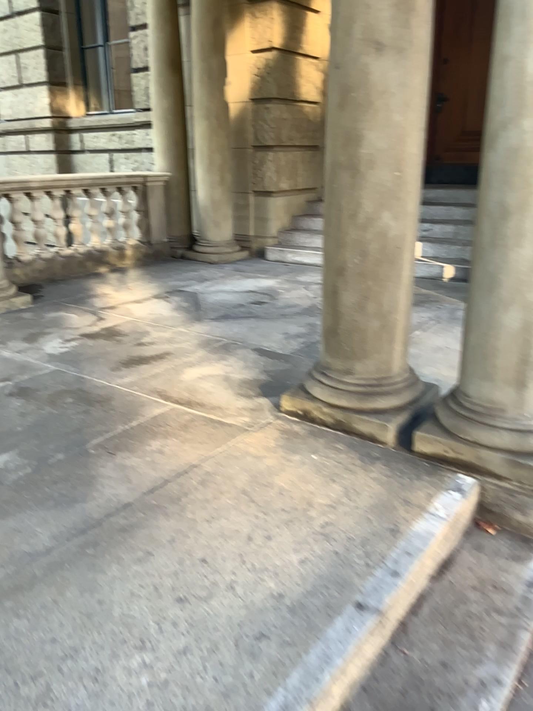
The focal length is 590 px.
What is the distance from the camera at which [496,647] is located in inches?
66.8

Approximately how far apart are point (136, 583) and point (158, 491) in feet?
1.62

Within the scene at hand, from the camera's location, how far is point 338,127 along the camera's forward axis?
2.38 m

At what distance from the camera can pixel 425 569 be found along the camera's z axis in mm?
1918

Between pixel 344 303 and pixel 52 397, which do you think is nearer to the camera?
pixel 344 303

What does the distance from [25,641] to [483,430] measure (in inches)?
67.7

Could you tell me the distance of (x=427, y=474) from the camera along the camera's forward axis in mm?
2332

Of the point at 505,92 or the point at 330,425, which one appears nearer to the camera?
the point at 505,92

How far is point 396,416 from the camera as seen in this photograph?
2615 mm

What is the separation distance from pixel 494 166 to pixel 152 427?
179 centimetres

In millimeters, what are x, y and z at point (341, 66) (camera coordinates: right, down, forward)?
(301, -1110, 2320)

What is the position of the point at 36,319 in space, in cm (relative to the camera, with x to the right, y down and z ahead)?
(-175, -22, 449)

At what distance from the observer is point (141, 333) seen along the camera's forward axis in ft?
13.5

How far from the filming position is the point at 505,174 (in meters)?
2.06

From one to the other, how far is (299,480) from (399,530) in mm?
455

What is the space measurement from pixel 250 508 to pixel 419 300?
321 cm

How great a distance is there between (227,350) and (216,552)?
2000mm

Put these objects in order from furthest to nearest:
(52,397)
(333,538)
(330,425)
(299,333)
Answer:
(299,333) > (52,397) > (330,425) > (333,538)

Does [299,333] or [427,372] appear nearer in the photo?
[427,372]

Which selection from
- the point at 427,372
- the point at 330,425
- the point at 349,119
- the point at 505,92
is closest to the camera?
the point at 505,92

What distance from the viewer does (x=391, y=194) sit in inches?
95.7

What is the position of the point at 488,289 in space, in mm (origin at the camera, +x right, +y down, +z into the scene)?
(832, -219, 2188)

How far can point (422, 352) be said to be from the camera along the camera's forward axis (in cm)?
365
